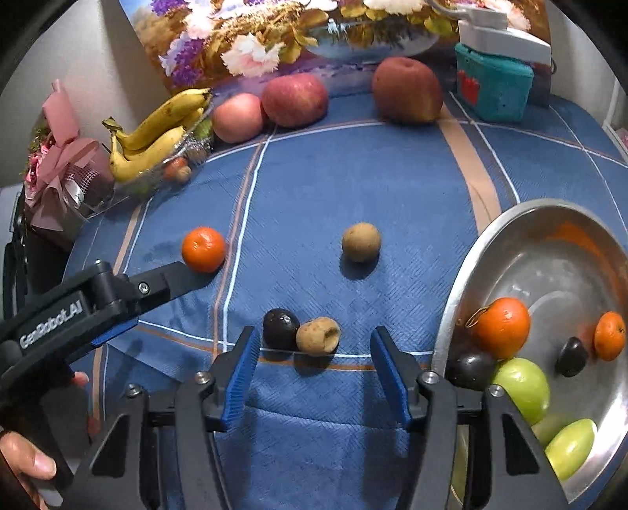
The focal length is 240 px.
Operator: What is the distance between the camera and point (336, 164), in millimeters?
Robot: 202 millimeters
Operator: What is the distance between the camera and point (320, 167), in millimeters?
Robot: 206 millimeters
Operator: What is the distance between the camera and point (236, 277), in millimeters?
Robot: 189 millimeters
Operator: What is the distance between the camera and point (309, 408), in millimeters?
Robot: 134 millimeters
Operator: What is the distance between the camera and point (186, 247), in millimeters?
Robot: 178 millimeters
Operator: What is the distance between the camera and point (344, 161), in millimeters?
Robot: 200 millimeters
